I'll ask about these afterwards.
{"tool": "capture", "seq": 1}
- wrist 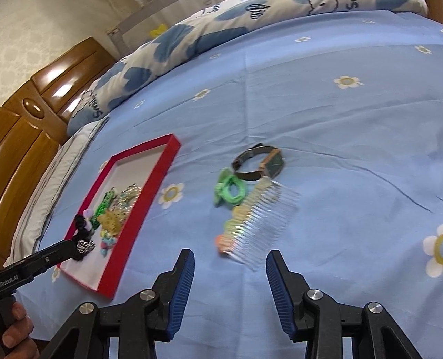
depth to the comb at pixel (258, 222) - 20.1 centimeters
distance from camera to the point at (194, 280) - 18.9 centimeters
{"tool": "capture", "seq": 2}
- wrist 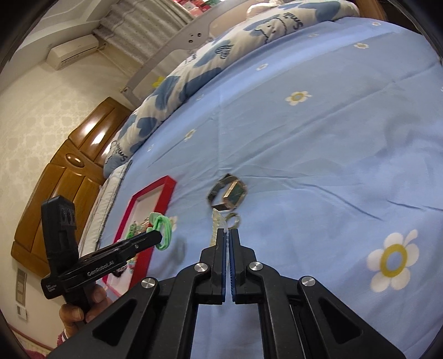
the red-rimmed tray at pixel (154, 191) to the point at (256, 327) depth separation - 31.4 centimeters
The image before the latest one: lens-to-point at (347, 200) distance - 17.1 centimeters
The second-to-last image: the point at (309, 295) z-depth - 7.1 centimeters
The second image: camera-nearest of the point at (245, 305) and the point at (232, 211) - the point at (245, 305)
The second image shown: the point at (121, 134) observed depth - 96.4 centimeters
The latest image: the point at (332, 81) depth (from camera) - 22.3 centimeters
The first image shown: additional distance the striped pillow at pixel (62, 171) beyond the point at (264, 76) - 24.0 centimeters
